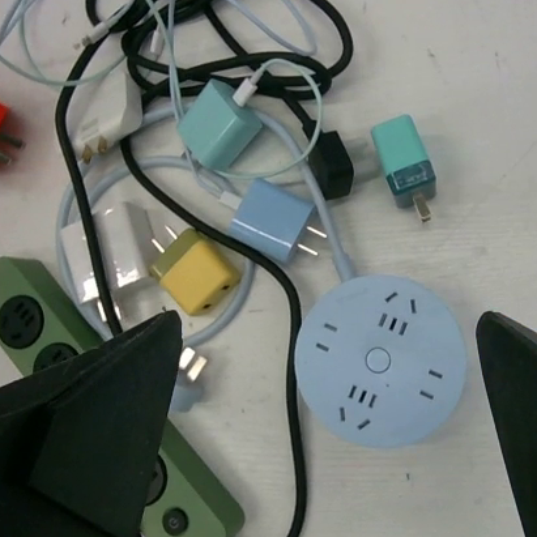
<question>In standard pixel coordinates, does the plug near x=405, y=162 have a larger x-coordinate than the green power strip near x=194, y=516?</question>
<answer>yes</answer>
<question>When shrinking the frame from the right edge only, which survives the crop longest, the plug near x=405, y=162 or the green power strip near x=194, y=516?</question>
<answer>the green power strip</answer>
